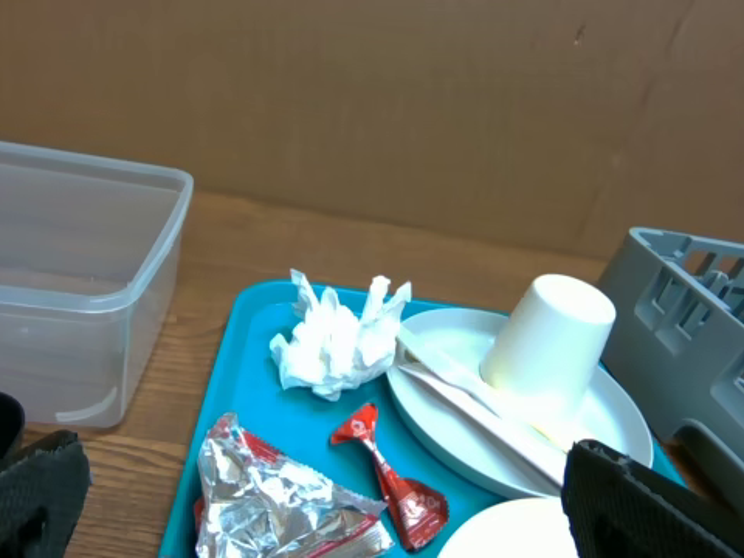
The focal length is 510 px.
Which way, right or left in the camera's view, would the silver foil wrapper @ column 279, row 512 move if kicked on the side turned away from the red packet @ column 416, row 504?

right

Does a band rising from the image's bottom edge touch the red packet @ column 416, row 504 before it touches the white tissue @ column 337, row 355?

yes

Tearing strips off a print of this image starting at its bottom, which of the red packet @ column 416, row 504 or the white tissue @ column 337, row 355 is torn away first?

the red packet

